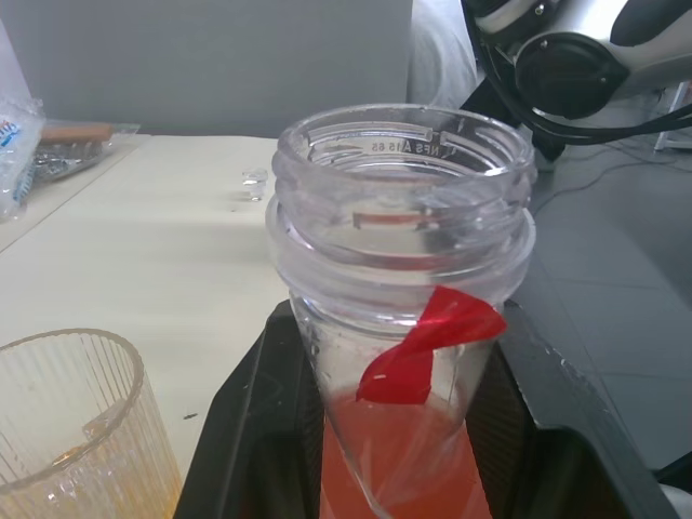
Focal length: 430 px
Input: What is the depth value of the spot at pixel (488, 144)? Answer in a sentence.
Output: The camera is 7.1 cm from the spot at pixel (488, 144).
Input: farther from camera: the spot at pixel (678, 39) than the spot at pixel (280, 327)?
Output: Yep
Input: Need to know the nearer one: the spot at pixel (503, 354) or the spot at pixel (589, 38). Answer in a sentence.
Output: It's the spot at pixel (503, 354).
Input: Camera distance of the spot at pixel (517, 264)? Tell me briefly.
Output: Roughly 6.2 cm from the viewpoint.
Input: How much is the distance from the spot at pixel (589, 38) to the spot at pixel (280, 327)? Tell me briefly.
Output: About 25.6 cm apart.
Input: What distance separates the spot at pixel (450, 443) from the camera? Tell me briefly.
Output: Close to 7.5 cm.
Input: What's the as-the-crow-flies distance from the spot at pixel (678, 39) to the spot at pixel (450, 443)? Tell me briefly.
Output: Straight line: 26.2 cm.
